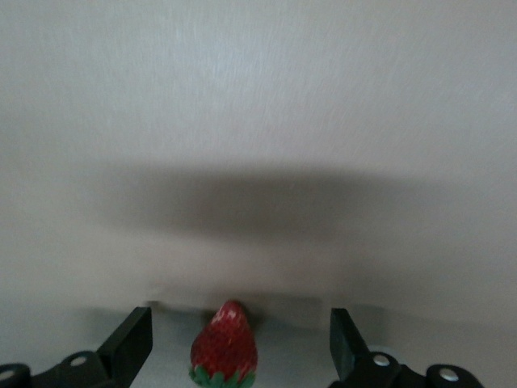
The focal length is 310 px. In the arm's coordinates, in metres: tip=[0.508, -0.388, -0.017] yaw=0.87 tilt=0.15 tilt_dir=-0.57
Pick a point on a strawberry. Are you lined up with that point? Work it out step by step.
Strawberry: at (223, 352)
Where the gripper would land: (241, 315)
Error right in the picture ~ -0.006 m
Error up in the picture ~ 0.004 m
Picture right, in the arm's axes = (cos(yaw), sin(yaw)) = (cos(0.87), sin(0.87)) = (0.645, 0.764)
Picture up, in the arm's axes = (-sin(yaw), cos(yaw)) = (-0.764, 0.645)
Move = error right * picture right + error up * picture up = -0.006 * (0.645, 0.764) + 0.004 * (-0.764, 0.645) = (-0.007, -0.002) m
New position = tip + move = (0.508, -0.388) + (-0.007, -0.002) = (0.501, -0.390) m
Distance to move = sqrt((-0.007)**2 + (-0.002)**2) = 0.007 m
Lined up (within 0.02 m)? 0.007 < 0.02, so yes
